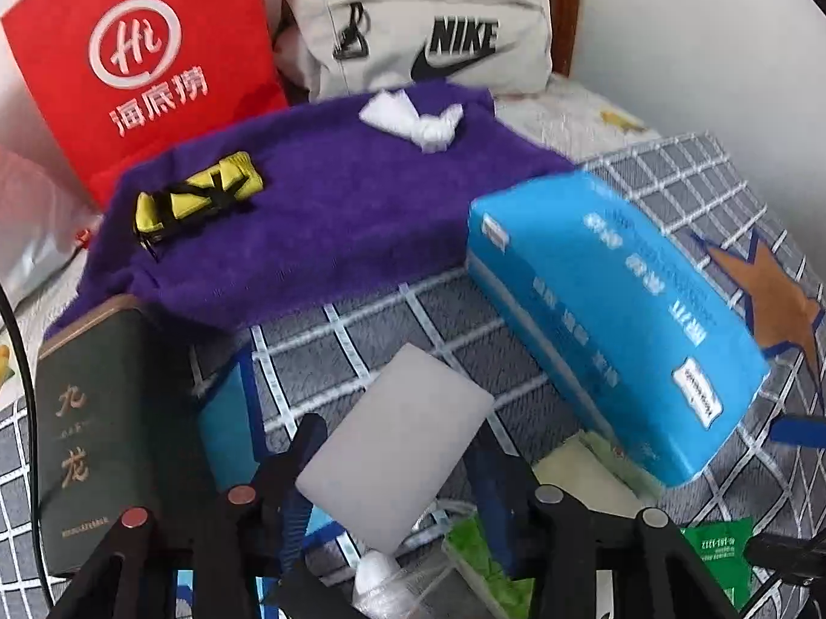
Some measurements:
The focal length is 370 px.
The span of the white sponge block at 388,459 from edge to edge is 0.03 m.
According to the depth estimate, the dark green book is 0.11 m from the camera.
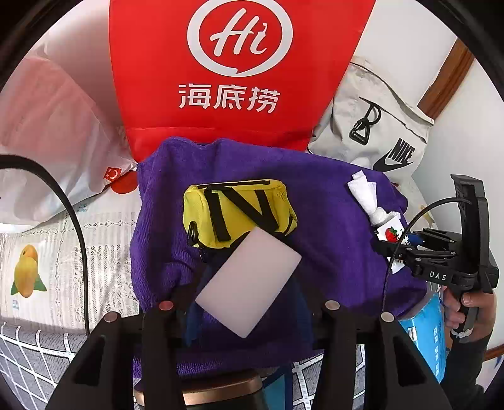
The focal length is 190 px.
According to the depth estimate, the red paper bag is 0.14 m from the camera.
